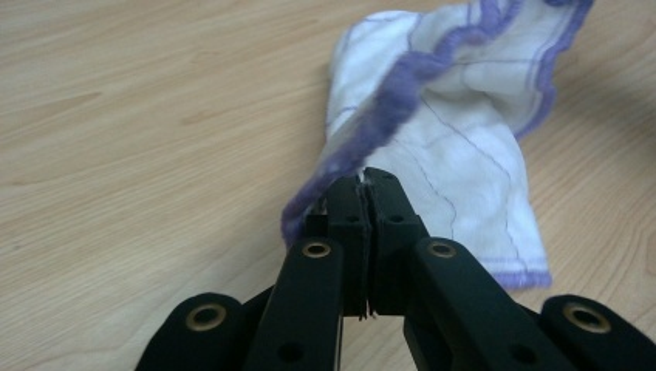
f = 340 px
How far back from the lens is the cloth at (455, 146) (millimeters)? 179 mm
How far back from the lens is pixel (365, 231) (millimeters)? 79 mm
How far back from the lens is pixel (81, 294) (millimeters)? 148 mm
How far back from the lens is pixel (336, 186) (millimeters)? 96 mm
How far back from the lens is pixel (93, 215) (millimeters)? 171 mm
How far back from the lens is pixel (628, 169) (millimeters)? 213 mm
